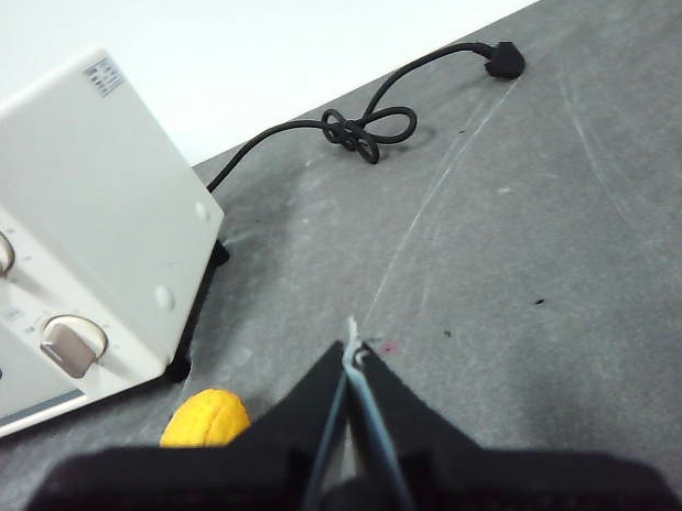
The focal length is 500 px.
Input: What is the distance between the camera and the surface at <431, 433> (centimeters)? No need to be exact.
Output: 8 centimeters
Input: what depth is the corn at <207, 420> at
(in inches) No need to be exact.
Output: 10 inches
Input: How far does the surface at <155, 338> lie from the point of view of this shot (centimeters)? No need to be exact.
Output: 33 centimeters
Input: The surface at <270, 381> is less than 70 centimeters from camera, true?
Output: yep
